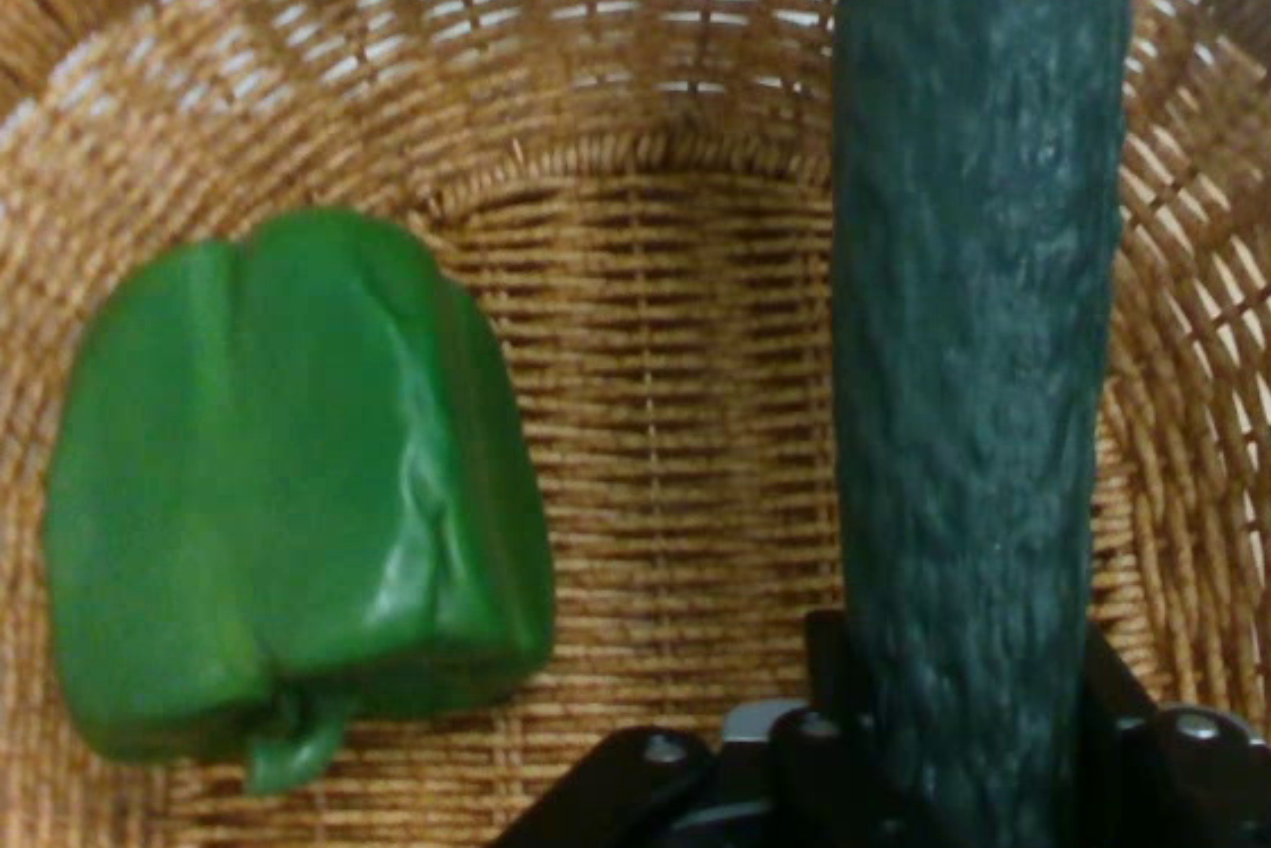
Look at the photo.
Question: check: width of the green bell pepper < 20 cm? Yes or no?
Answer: yes

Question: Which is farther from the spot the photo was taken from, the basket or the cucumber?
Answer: the basket

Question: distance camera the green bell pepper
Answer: about 18.9 cm

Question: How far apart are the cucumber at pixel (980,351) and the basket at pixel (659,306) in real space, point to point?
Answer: about 12.2 cm

